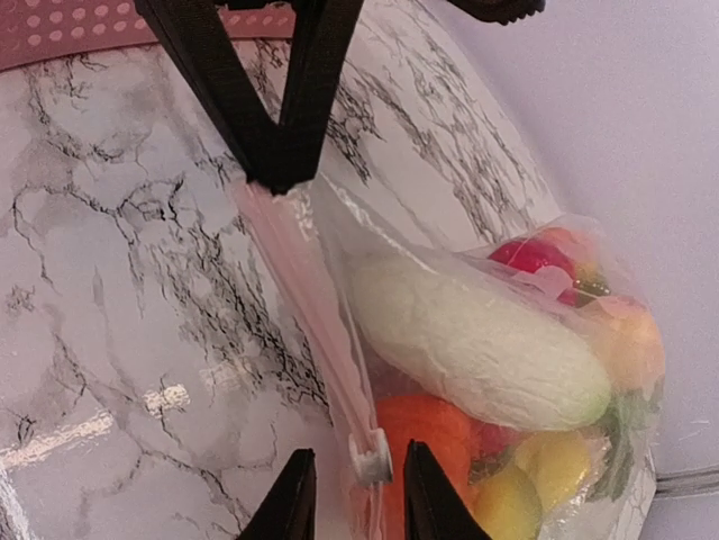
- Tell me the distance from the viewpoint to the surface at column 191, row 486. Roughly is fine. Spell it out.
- Fifteen centimetres
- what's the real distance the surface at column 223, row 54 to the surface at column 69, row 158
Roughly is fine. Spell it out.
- Sixteen centimetres
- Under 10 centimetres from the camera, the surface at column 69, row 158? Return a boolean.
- False
